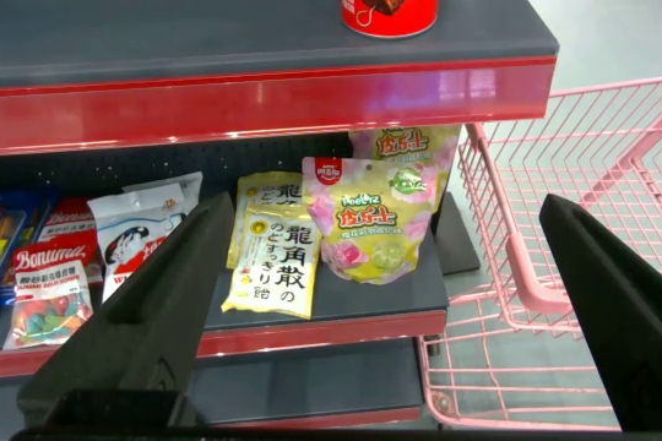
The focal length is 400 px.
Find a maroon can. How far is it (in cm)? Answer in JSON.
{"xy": [384, 18], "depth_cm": 25.4}
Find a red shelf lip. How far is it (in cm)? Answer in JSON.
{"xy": [0, 363], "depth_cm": 56.4}
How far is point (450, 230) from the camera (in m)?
1.28
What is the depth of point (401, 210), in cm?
53.4
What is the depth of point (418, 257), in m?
0.68
